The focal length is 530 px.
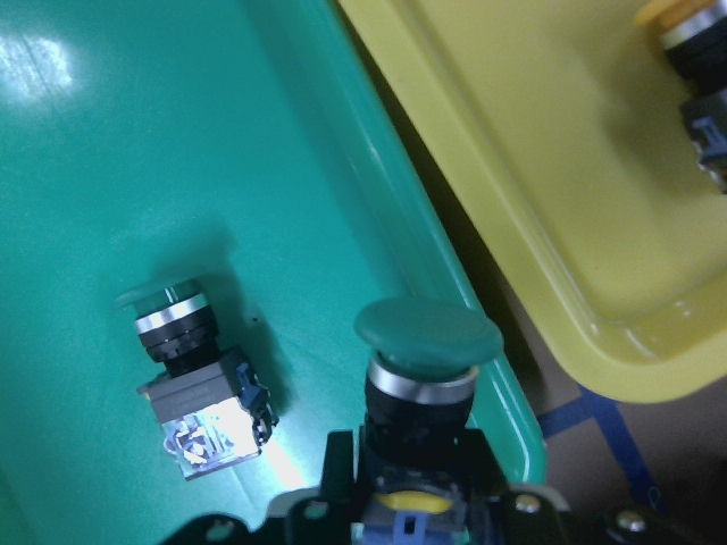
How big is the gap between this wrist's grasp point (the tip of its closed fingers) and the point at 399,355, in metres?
0.051

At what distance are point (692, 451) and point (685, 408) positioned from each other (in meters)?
0.019

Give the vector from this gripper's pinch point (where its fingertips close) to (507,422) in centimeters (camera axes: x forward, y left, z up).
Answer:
(3.7, -4.1, 0.1)

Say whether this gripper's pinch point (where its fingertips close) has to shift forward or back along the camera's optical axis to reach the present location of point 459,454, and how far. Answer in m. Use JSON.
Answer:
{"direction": "back", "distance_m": 0.027}

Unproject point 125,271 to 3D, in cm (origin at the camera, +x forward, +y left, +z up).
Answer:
(22.9, 10.4, 0.0)

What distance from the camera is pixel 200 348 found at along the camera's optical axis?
20.1 centimetres

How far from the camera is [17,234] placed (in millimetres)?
232

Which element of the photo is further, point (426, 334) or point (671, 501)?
point (671, 501)

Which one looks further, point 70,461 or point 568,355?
point 70,461

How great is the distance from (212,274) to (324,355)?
59 mm

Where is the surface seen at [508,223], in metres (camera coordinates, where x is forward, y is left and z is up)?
(0.185, -0.050, 0.017)

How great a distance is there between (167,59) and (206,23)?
0.022 metres

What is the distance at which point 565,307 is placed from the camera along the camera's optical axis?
187 mm

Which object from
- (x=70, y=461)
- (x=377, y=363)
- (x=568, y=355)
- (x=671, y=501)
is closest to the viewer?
(x=377, y=363)

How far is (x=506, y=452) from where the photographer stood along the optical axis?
0.205m

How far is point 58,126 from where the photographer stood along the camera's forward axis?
22.6 cm

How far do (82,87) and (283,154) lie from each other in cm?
9.1

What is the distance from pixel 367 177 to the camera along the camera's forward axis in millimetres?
209

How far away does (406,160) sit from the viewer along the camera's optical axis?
0.191 metres

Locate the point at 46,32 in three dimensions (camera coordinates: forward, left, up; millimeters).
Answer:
(223, 136, 102)

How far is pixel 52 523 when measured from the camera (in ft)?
0.795

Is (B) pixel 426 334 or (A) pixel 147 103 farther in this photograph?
(A) pixel 147 103

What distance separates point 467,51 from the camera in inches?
8.22

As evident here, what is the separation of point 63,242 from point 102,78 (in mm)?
72

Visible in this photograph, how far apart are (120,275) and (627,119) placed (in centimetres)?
21.9

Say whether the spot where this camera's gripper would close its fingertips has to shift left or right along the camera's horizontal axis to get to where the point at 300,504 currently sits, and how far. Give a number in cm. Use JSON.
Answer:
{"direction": "left", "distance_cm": 2.6}

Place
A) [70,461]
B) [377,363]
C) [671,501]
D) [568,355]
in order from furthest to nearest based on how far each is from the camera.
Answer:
[70,461] > [671,501] > [568,355] > [377,363]
